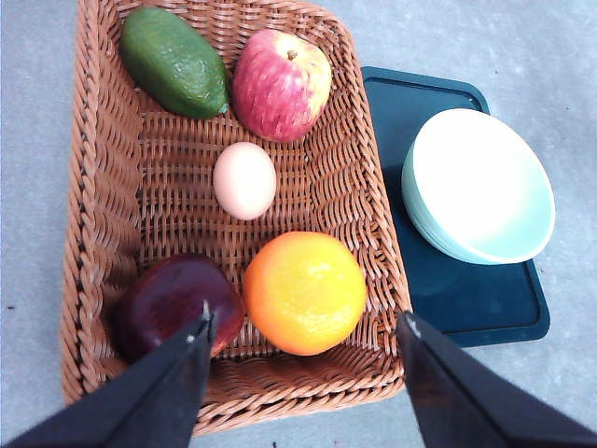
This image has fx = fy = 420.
- Answer with the object that is smaller in real life, the egg or the orange @ (303, 285).
Options: the orange | the egg
- the egg
- If the robot picked up the red apple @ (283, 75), would it need to carry it left or right to reach the basket @ (144, 207)?
Options: left | right
- left
- Hey, the place where the green avocado @ (169, 58) is: how would the red apple @ (283, 75) have to move to get there, in the camera's left/right, up/down and forward/back?
Options: 7.4cm to the left, then 0.9cm up, then 0.5cm back | 7.4cm to the right, then 0.9cm up, then 0.5cm back
- 7.4cm to the left, then 0.9cm up, then 0.5cm back
- The basket @ (144, 207) is the target. Which way does the egg have to move in the image to reach it, right or left?
Options: right | left
- left
- The orange @ (303, 285) is where the basket @ (144, 207) has to end up. Which way does it move, left or right?
Options: left | right
- right
- Is the red apple too wide to go between the gripper's fingers at their full opening of 9cm?
Options: Yes | No
- No
- From the basket @ (144, 207), which vertical direction in the image leads to the green avocado? Say up or down.
Options: up | down
- up
- Is the green avocado less than 4.1cm wide?
Options: Yes | No
- No
